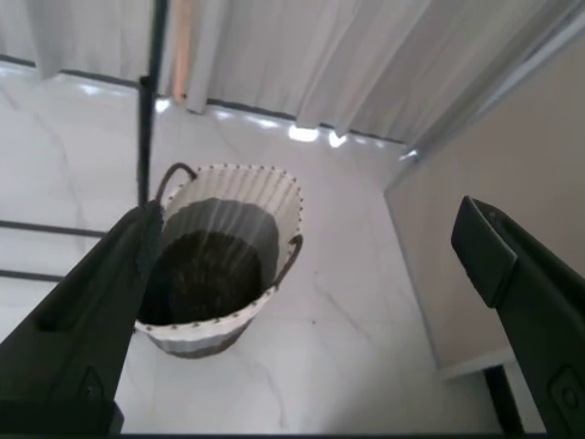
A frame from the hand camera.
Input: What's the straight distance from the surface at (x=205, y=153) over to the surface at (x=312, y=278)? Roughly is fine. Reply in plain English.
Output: Between the surface at (x=205, y=153) and the surface at (x=312, y=278), the distance is 0.6 m.
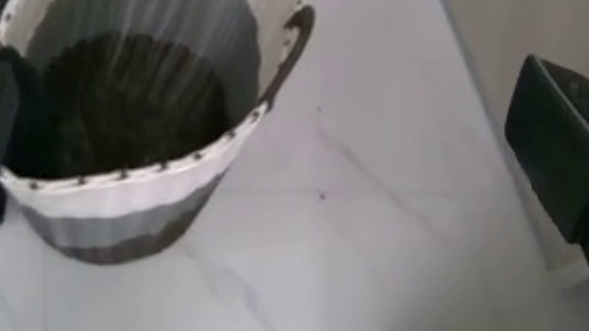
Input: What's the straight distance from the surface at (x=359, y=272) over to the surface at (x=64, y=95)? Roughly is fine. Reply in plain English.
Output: Between the surface at (x=359, y=272) and the surface at (x=64, y=95), the distance is 0.6 m.
